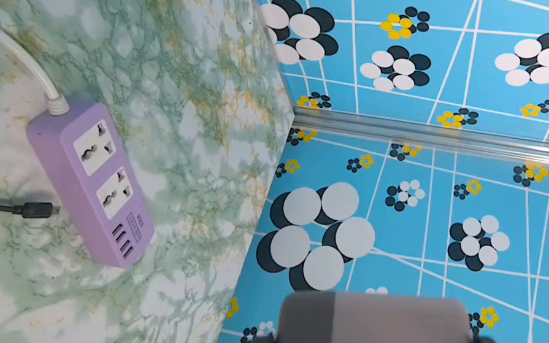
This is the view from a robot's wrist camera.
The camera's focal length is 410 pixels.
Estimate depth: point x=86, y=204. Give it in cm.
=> 39.4
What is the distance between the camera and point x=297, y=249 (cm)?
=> 85.6
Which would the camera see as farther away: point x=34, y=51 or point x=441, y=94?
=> point x=441, y=94
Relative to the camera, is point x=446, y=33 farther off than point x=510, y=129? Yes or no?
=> no
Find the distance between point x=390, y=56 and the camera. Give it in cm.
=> 70.5
